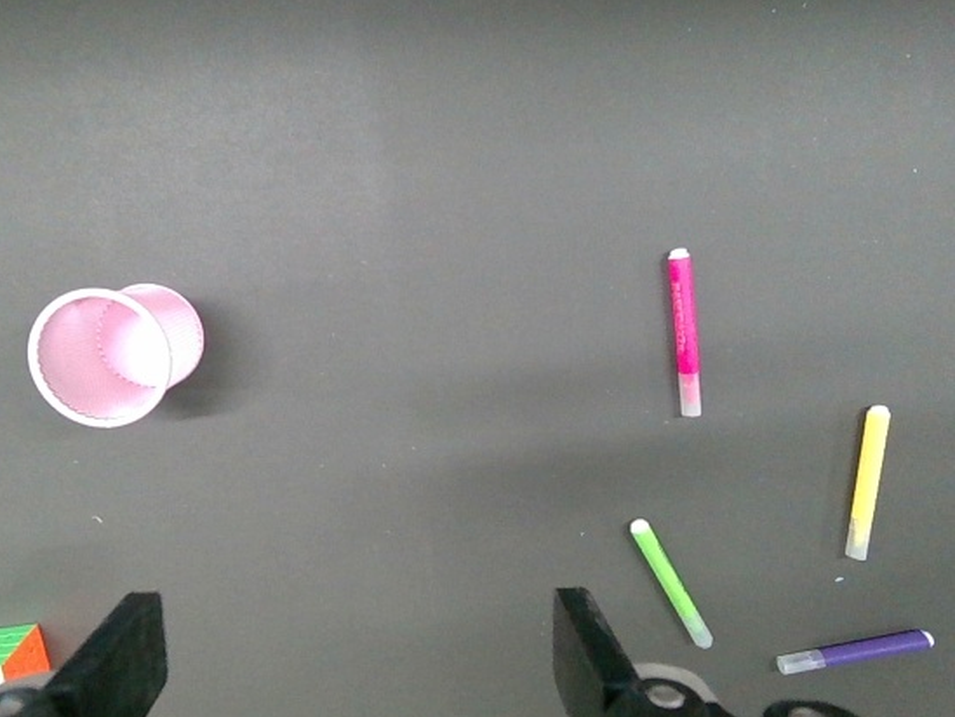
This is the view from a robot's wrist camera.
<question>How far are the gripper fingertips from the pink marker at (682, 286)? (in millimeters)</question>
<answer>440 mm, roughly.</answer>
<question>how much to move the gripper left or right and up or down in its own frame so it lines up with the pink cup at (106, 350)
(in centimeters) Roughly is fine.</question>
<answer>Move 21 cm left and 5 cm up.</answer>
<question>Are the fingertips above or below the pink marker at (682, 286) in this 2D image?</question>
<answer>The fingertips appear below the pink marker at (682, 286) in the 2D image.</answer>
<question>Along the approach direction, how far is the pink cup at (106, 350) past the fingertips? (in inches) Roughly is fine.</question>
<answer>The pink cup at (106, 350) is 14 in ahead.</answer>
